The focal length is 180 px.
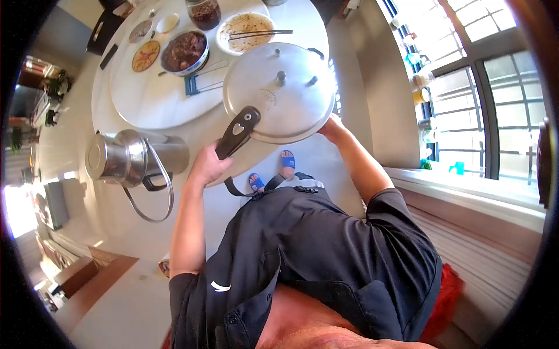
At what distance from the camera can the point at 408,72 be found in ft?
2.75

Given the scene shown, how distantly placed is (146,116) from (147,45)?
0.35m

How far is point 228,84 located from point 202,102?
0.763 feet

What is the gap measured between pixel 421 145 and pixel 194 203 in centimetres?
121.5

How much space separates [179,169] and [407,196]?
41.57 inches

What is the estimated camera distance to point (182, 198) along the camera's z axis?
355mm

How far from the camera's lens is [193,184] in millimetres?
358

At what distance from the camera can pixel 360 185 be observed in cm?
43.1

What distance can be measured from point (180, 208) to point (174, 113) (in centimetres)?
40.5

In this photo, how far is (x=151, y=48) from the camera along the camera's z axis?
0.52 m

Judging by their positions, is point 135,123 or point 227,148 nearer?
point 227,148

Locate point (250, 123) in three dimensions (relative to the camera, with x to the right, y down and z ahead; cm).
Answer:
(-6.3, -9.2, 40.0)

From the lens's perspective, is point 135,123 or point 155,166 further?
point 135,123

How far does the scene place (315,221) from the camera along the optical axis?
27.8cm

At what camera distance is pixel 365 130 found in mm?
1521

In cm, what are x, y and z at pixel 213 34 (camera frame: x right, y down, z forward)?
(-26.3, -52.6, 55.0)

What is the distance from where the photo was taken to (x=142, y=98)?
56.1 centimetres

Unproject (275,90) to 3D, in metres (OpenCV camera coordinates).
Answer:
(-0.006, -0.171, 0.393)

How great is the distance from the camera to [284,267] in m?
0.21

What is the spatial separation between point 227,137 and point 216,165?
7.3cm
